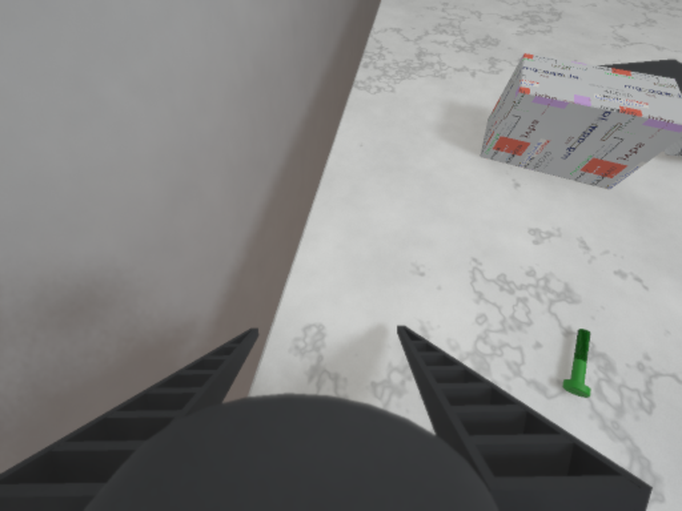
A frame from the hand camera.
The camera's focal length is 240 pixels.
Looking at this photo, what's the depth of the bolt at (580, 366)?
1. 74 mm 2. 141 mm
2
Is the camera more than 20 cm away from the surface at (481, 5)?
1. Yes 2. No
1
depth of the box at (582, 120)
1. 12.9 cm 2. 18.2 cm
2
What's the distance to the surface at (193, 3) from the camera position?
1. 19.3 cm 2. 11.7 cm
1
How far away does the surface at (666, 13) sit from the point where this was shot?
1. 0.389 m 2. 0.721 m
1
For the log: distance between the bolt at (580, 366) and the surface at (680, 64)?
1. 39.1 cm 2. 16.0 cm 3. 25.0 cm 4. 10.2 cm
1
